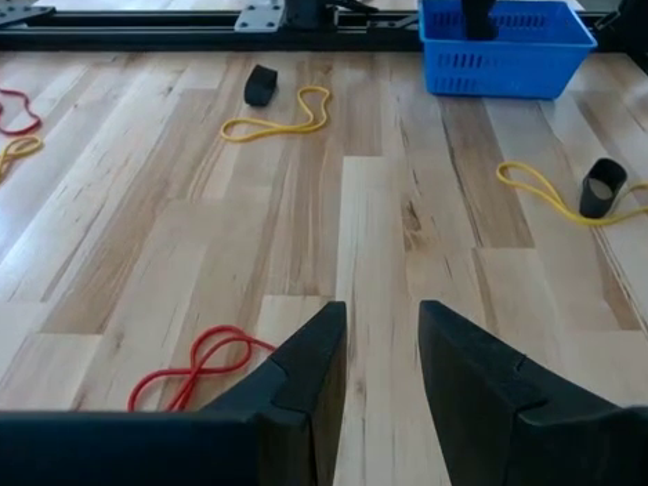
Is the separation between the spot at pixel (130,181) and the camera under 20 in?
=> yes
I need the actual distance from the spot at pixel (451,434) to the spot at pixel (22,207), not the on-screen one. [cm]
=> approx 36.5 cm
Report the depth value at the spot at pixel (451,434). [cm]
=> It's about 8.1 cm away.
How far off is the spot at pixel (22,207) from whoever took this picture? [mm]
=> That's 342 mm.
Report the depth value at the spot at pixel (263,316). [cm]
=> It's 26.5 cm away.
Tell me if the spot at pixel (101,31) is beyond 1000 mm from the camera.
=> no
